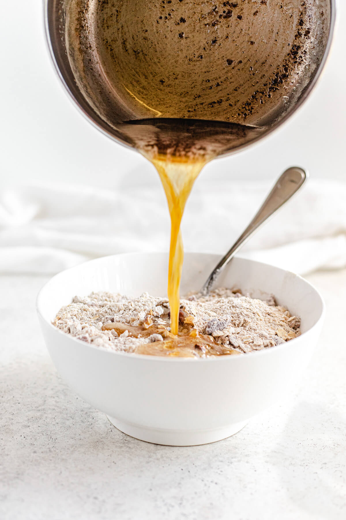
(1) To pick up the white ceramic bowl at <178, 379>, how wide is it across?
(A) 27.8 cm
(B) 14.9 cm
Solution: B
(2) The bowl foot base at <176, 434> from the bowl rim at <180, 359>, distance?
(A) 6.9 cm
(B) 11.6 cm
(C) 19.7 cm
Solution: A
(3) Please estimate how far the white ceramic bowl at <178, 379> lies from the crumble mixture at <196, 321>.
(A) 3.3 cm
(B) 1.9 cm
(C) 5.7 cm
(D) 10.1 cm
Solution: D
